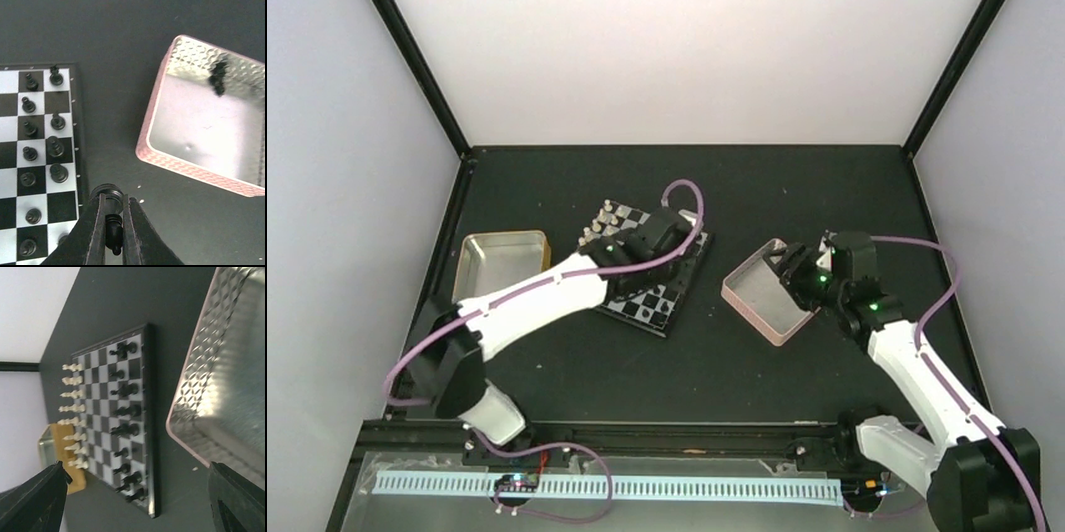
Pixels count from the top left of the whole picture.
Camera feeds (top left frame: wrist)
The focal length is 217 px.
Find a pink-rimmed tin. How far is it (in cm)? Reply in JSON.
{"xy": [196, 168], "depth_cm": 24.1}
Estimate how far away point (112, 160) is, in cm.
27.4
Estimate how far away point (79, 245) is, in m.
0.055
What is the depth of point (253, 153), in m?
0.301
